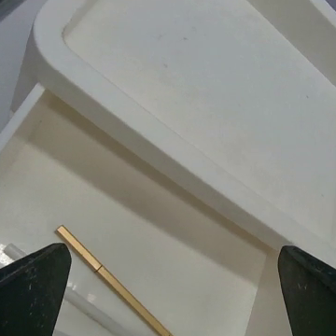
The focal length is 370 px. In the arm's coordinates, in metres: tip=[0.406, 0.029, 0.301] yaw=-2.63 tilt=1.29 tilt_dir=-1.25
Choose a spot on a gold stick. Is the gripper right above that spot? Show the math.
Gold stick: at (132, 299)
Going straight down, the gripper lands at: (76, 289)
Offset right in the image ≈ 0.040 m
Offset up in the image ≈ -0.004 m
Image right, in the arm's axes = (cos(yaw), sin(yaw)) = (cos(-2.63), sin(-2.63)) = (-0.872, -0.490)
Image up, in the arm's axes = (-sin(yaw), cos(yaw)) = (0.490, -0.872)
Move = offset right × image right + offset up × image up = 0.040 × (-0.872, -0.490) + (-0.004) × (0.490, -0.872) = (-0.037, -0.016) m
Target = tip + move = (0.406, 0.029) + (-0.037, -0.016) = (0.369, 0.013) m
Distance to move = √((-0.037)² + (-0.016)²) = 0.040 m
Lined up (within 0.02 m)? 0.040 ≥ 0.02, so no
